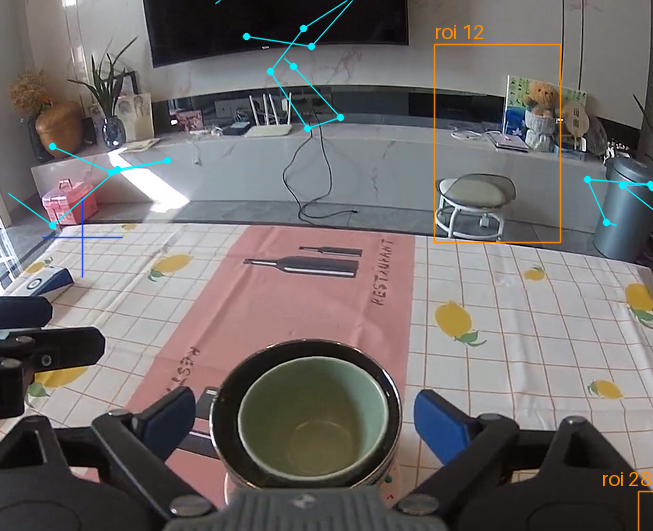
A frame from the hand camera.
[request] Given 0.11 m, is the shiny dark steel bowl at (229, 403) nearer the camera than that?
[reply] no
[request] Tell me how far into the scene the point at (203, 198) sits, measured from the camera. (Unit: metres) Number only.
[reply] 1.79
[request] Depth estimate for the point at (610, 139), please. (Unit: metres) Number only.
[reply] 1.39
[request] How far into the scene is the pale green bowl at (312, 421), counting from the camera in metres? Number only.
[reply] 0.27
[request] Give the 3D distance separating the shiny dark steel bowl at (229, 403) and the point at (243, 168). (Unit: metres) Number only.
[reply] 1.54
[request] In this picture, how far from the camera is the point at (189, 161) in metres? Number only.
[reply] 1.69
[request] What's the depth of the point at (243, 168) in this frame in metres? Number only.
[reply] 1.66
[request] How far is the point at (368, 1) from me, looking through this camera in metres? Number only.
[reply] 1.28
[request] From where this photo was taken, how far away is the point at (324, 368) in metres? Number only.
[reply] 0.27
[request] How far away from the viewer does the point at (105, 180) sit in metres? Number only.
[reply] 1.82
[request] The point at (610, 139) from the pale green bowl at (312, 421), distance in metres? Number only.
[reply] 1.88
